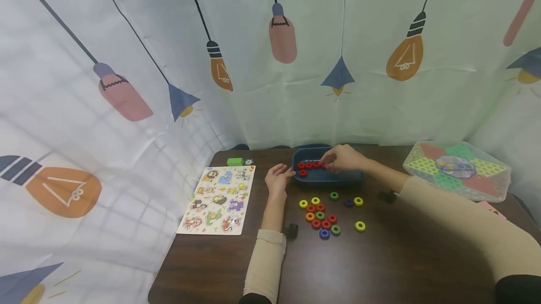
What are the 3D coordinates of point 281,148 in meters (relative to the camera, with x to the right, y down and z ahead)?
(0.016, -0.018, 0.901)

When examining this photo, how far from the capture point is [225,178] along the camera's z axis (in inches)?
30.40

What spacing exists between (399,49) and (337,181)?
0.462 meters

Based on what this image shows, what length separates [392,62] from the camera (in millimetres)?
527

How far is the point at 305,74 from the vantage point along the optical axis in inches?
24.13

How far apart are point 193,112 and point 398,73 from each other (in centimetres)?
66.8

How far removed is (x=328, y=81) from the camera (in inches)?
23.96

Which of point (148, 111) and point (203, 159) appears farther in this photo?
point (203, 159)

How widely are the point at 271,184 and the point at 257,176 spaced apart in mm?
189

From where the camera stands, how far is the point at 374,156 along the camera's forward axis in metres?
1.064

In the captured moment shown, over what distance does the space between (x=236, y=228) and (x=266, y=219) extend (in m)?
0.150

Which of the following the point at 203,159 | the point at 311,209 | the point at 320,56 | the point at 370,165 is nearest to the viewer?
the point at 370,165

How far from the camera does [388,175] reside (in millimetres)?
470

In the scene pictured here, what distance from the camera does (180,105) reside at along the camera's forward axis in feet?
2.137

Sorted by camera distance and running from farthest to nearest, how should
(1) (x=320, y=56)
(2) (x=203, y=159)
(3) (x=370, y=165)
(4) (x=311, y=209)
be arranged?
(2) (x=203, y=159) > (4) (x=311, y=209) > (1) (x=320, y=56) > (3) (x=370, y=165)

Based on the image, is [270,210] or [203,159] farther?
[203,159]

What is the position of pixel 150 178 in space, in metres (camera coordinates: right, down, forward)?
(-0.359, 0.083, 0.549)

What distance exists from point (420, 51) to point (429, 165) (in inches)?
15.70

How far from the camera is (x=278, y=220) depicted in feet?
1.763

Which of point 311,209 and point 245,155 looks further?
point 245,155

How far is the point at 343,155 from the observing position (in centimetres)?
54.4

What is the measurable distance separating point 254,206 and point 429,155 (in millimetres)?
651

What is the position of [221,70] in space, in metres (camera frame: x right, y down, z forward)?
(-0.183, -0.290, 0.629)
